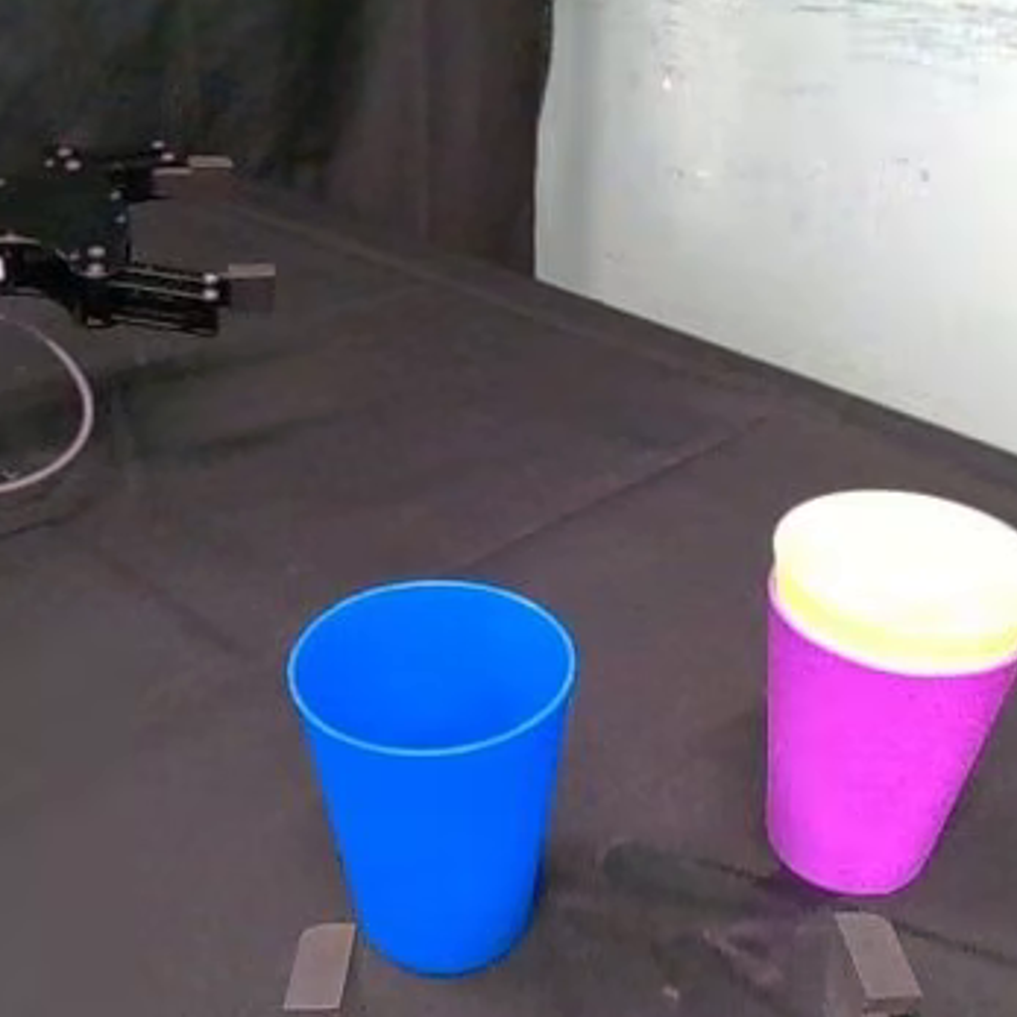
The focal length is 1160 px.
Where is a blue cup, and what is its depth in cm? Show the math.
Position in the image: (429, 684)
Edges: (381, 950), (448, 581)
Size in pixels = √((448 − 381)² + (950 − 581)²) = 375 px
Actual size ≈ 9.2 cm
Depth = focal length × actual size ÷ size in pixels = 1160 × 9.2 ÷ 375 = 28.5 cm
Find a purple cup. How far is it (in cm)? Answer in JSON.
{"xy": [877, 748], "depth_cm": 27.1}
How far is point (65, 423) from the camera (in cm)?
54.4
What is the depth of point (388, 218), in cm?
100.9
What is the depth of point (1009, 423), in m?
0.804
